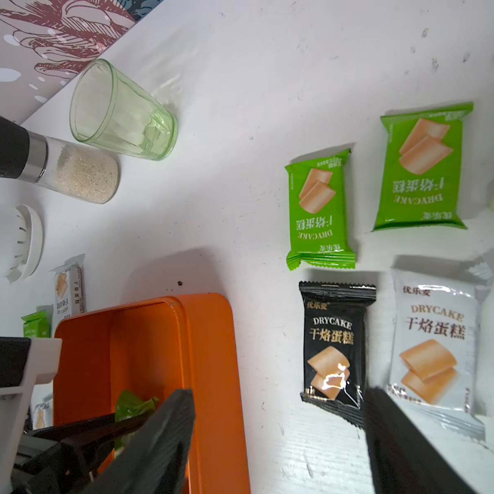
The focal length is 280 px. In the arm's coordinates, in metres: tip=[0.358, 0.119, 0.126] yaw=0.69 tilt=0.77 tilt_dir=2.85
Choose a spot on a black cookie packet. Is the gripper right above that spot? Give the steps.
Black cookie packet: pixel (336, 304)
Going straight down, the gripper lands at: (349, 349)
Gap right in the image: about -0.008 m
Gap up in the image: about 0.028 m
Image right, in the arm's axes = (cos(yaw), sin(yaw)) = (cos(0.69), sin(0.69)) = (0.771, 0.637)
Image up, in the arm's axes = (-sin(yaw), cos(yaw)) = (-0.637, 0.771)
Move = gap right * image right + gap up * image up = -0.008 * (0.771, 0.637) + 0.028 * (-0.637, 0.771) = (-0.024, 0.016) m
Goal = tip + move = (0.358, 0.119) + (-0.024, 0.016) = (0.334, 0.135) m
Distance to move = sqrt((-0.024)^2 + 0.016^2) = 0.029 m
Lined up (within 0.02 m)? 0.029 >= 0.02, so no
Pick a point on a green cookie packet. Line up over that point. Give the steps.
Green cookie packet: pixel (421, 179)
Going straight down, the gripper lands at: (349, 349)
Gap right in the image: about 0.048 m
Gap up in the image: about 0.100 m
Image right, in the arm's axes = (cos(yaw), sin(yaw)) = (cos(0.69), sin(0.69)) = (0.771, 0.637)
Image up, in the arm's axes = (-sin(yaw), cos(yaw)) = (-0.637, 0.771)
Move = gap right * image right + gap up * image up = 0.048 * (0.771, 0.637) + 0.100 * (-0.637, 0.771) = (-0.027, 0.108) m
Goal = tip + move = (0.358, 0.119) + (-0.027, 0.108) = (0.331, 0.227) m
Distance to move = sqrt((-0.027)^2 + 0.108^2) = 0.111 m
Lined up already (within 0.02 m)? 0.111 >= 0.02, so no
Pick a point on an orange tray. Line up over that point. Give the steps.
Orange tray: pixel (160, 345)
Going straight down, the gripper lands at: (349, 349)
Gap right in the image: about -0.199 m
Gap up in the image: about -0.018 m
Image right, in the arm's axes = (cos(yaw), sin(yaw)) = (cos(0.69), sin(0.69)) = (0.771, 0.637)
Image up, in the arm's axes = (-sin(yaw), cos(yaw)) = (-0.637, 0.771)
Move = gap right * image right + gap up * image up = -0.199 * (0.771, 0.637) + (-0.018) * (-0.637, 0.771) = (-0.142, -0.141) m
Goal = tip + move = (0.358, 0.119) + (-0.142, -0.141) = (0.216, -0.022) m
Distance to move = sqrt((-0.142)^2 + (-0.141)^2) = 0.200 m
Lined up already (within 0.02 m)? 0.200 >= 0.02, so no
